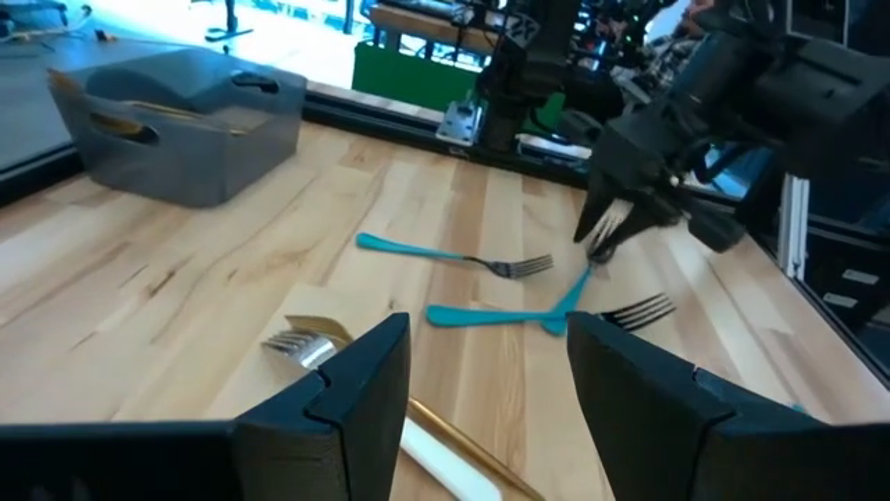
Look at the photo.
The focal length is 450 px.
- If you packed items into a bag while scanning the picture left to right, would the blue handle at (366, 241) go in after the fork at (515, 270)?
Options: no | yes
- no
- If you extend the line from the blue handle at (366, 241) through the fork at (515, 270) beyond the fork at (515, 270), does it keep heading right or left horizontally?
Options: right | left
- right
